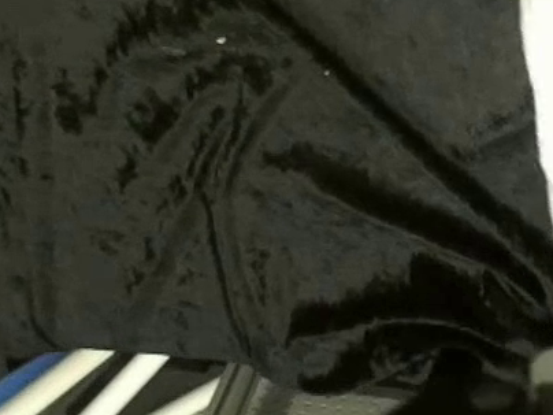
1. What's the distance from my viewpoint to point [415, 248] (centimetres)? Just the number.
59.9
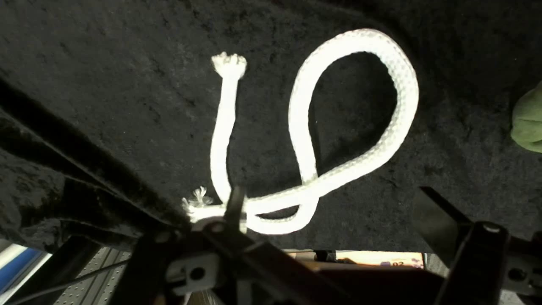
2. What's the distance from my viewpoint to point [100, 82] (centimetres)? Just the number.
26.0
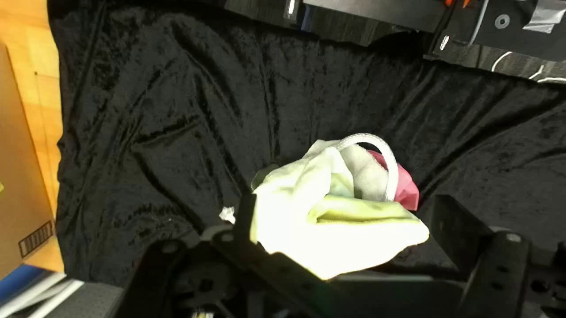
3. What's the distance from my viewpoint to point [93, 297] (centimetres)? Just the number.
128.5
